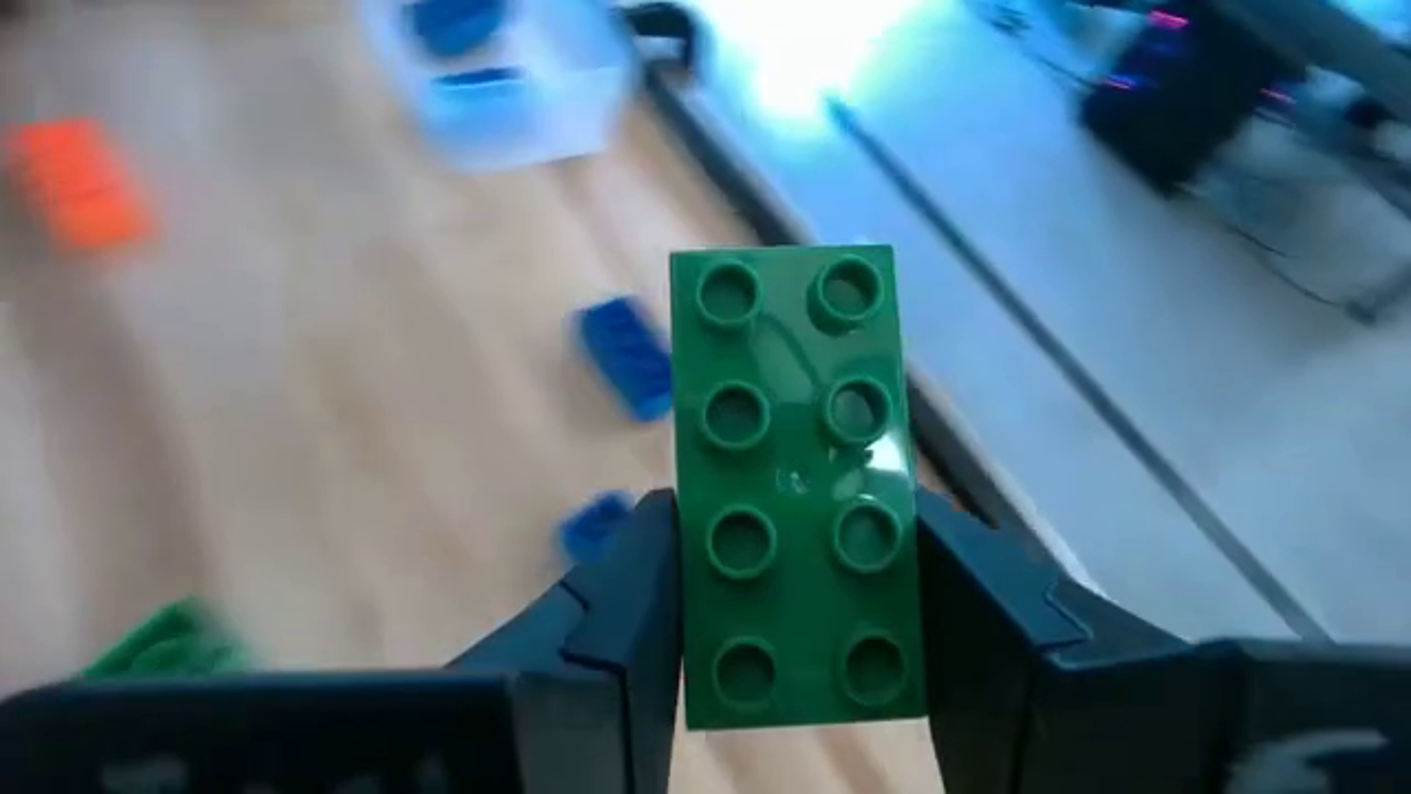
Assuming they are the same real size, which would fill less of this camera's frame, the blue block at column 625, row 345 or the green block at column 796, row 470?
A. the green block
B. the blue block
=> B
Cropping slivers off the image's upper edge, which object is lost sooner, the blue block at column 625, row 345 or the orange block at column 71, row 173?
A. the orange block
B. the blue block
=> A
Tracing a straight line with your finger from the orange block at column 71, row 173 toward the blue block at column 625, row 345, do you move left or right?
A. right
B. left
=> A
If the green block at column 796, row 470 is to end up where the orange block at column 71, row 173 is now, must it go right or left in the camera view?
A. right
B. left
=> B
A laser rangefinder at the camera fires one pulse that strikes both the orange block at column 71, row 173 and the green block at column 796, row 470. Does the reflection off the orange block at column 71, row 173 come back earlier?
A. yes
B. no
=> B
